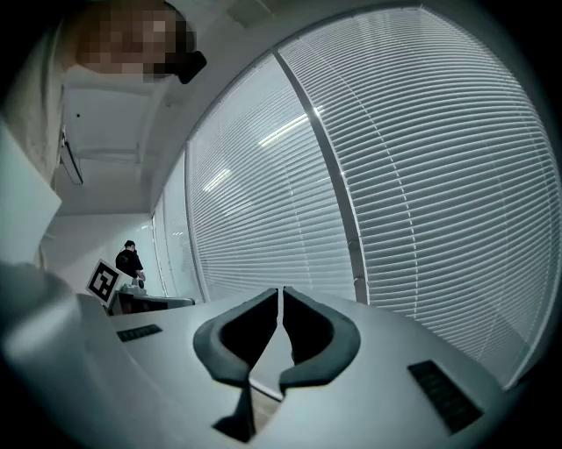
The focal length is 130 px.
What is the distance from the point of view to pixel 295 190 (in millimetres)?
480

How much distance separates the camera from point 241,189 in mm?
645

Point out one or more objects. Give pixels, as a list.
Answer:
- person (133, 260)

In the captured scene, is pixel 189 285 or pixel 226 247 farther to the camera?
pixel 189 285

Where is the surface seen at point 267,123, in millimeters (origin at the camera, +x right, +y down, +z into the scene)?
(-60, -481, 545)

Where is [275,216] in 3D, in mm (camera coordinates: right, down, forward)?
(-19, -29, 534)

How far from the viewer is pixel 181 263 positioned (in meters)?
1.245

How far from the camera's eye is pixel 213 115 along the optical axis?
85.4cm

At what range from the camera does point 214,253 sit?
0.819 meters

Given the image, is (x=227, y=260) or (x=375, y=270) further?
(x=227, y=260)

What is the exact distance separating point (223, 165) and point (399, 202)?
872mm

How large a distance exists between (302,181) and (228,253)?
56.2cm

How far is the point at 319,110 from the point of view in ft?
1.336

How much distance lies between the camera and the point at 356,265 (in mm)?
366

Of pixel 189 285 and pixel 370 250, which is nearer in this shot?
pixel 370 250

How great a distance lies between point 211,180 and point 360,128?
883 millimetres

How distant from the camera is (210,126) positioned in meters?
0.873

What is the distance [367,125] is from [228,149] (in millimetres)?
721
